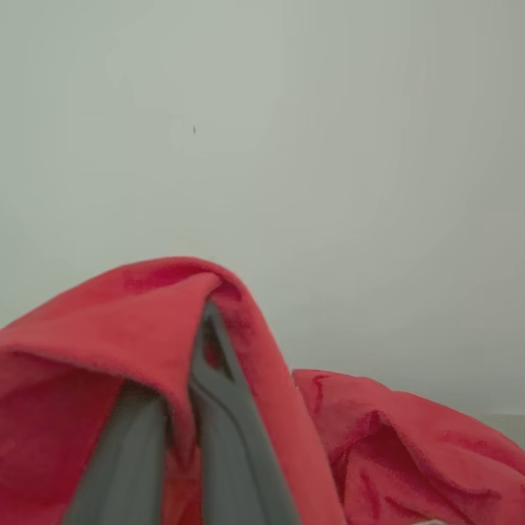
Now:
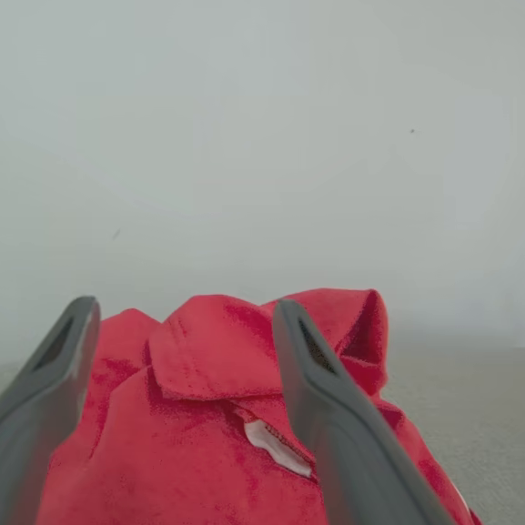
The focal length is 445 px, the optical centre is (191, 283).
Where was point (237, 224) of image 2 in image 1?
[380, 285]
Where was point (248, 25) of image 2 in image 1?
[377, 127]
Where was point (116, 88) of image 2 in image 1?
[273, 190]
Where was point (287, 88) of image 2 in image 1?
[417, 170]
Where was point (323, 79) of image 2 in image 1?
[450, 158]
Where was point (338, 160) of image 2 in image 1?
[473, 222]
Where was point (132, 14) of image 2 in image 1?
[284, 136]
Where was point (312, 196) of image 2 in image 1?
[450, 256]
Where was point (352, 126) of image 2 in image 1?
[483, 191]
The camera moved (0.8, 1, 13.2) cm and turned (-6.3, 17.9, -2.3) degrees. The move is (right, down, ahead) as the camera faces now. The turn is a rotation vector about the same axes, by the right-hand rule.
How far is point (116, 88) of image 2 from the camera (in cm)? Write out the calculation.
Same point in image 1: (273, 190)
Lens distortion: small
With the camera's turn undone = (273, 190) rotated by (6.3, -17.9, 2.3) degrees = (138, 139)
Parallax in y = 139 - 88 = 51 px
Pixels from centre = 139 - 283 = -144 px
Depth = (focal length · move down - pixels from centre · move ahead) / parallax = (445 · 1 - (-144) · 13.2) / 51 = (445 - (-1900.8)) / 51 = 2345.8 / 51 = 46.0 cm
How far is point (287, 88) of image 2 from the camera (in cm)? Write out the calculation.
Same point in image 1: (417, 170)
Lens distortion: small
With the camera's turn undone = (417, 170) rotated by (6.3, -17.9, 2.3) degrees = (271, 136)
Parallax in y = 136 - 88 = 48 px
Pixels from centre = 136 - 283 = -147 px
Depth = (focal length · move down - pixels from centre · move ahead) / parallax = (445 · 1 - (-147) · 13.2) / 48 = (445 - (-1940.4)) / 48 = 2385.4 / 48 = 49.7 cm
